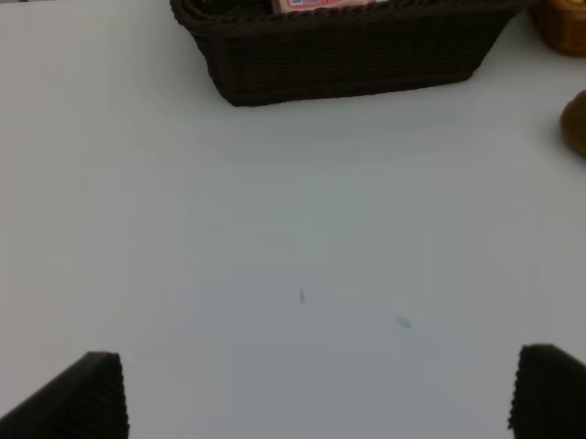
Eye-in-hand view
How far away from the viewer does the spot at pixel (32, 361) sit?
393 millimeters

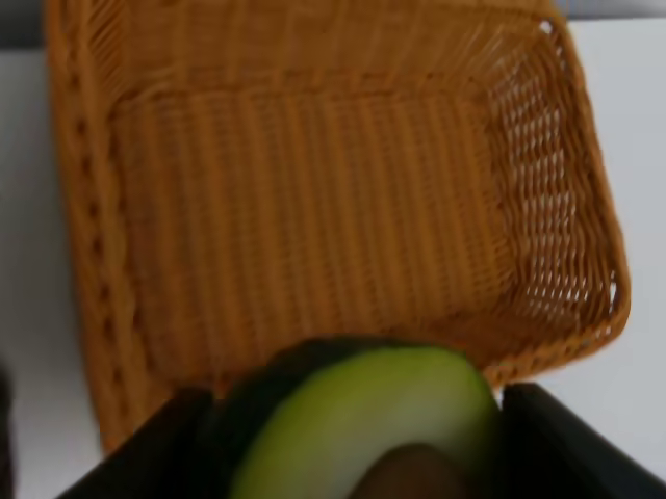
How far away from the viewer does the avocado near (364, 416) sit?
95 millimeters

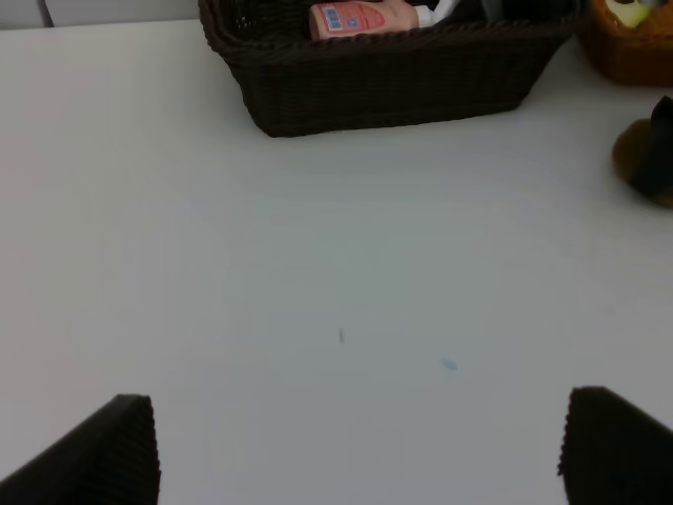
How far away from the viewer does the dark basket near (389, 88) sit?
512 millimeters

